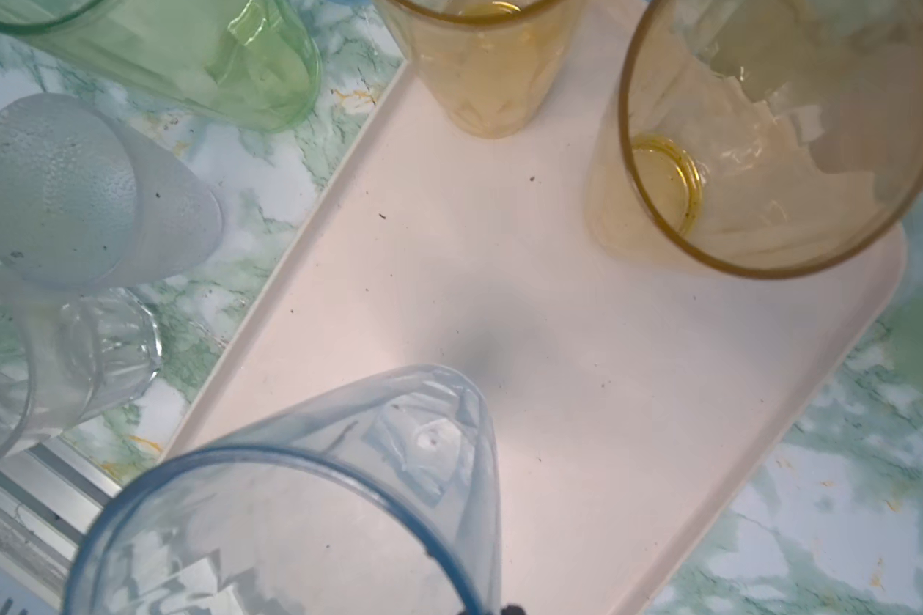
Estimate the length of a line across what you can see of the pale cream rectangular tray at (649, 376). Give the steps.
Physical size ≈ 27.1 cm
Opposite edges: (336, 174), (736, 491)
Size in the image = √((736 - 336)² + (491 - 174)²) = 510 px
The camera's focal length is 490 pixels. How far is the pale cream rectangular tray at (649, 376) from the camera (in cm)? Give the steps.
Distance from the camera = focal length · physical size / size in the image = 490 · 27.1 / 510 = 26.0 cm
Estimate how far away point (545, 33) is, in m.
0.141
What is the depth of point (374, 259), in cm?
27.3
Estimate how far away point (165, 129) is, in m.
0.274
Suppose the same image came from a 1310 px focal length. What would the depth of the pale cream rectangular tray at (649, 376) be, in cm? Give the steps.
Distance from the camera = focal length · physical size / size in the image = 1310 · 27.1 / 510 = 69.6 cm
